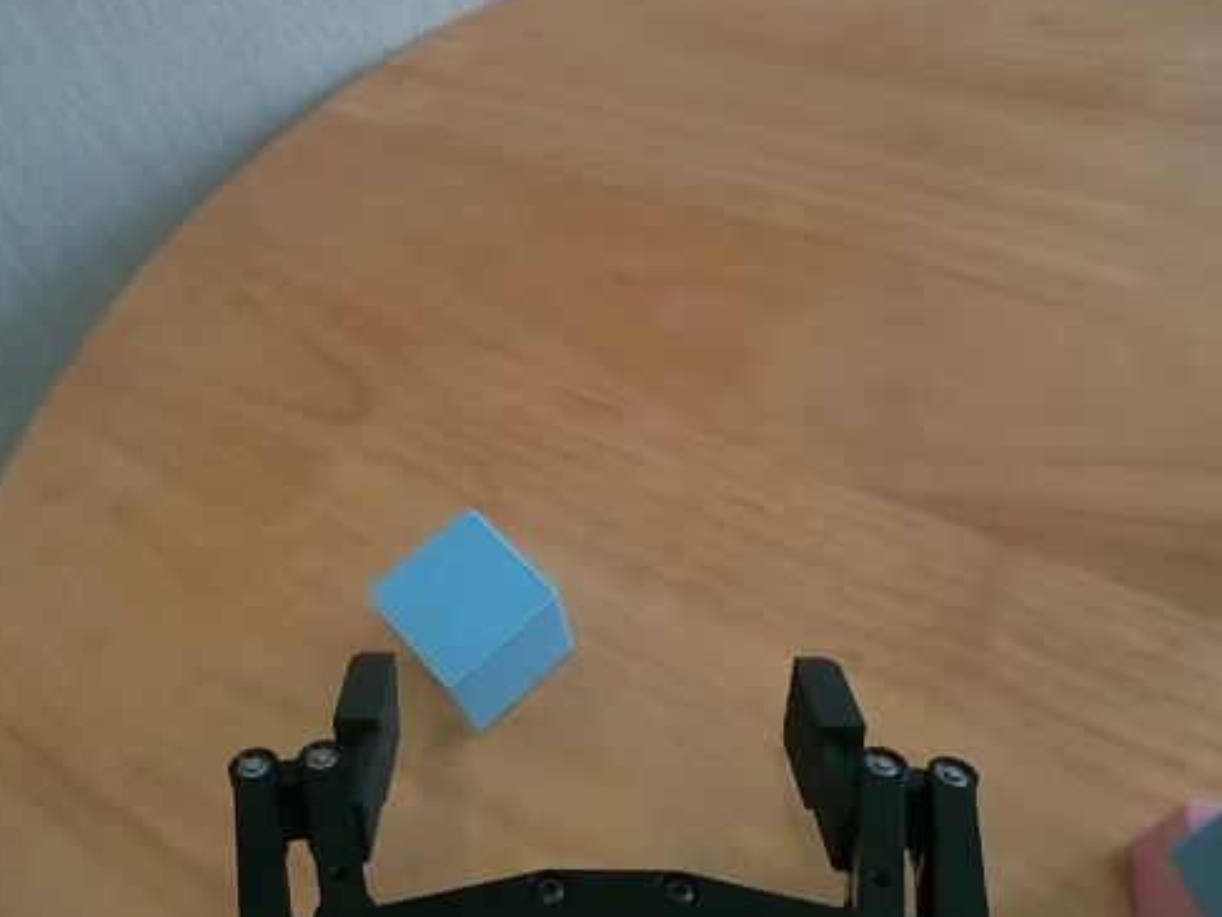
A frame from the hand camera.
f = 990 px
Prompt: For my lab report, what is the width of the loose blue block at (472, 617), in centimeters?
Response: roughly 3.1 cm

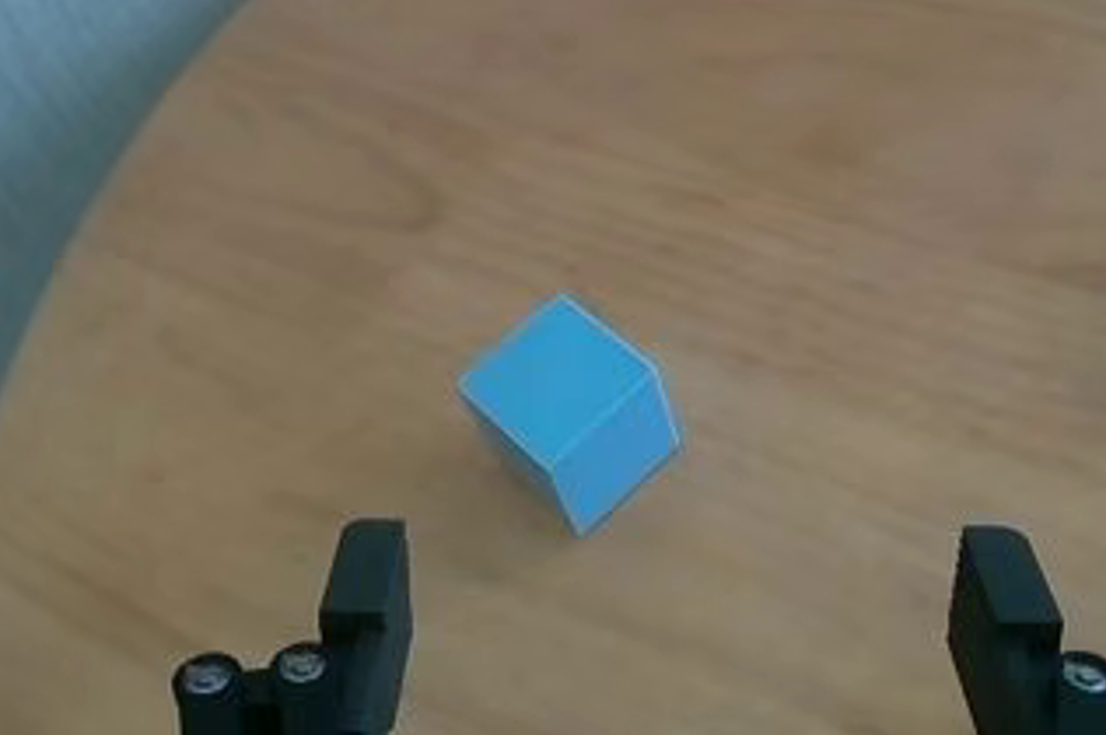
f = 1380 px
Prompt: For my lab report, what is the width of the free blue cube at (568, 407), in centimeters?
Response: roughly 4.2 cm

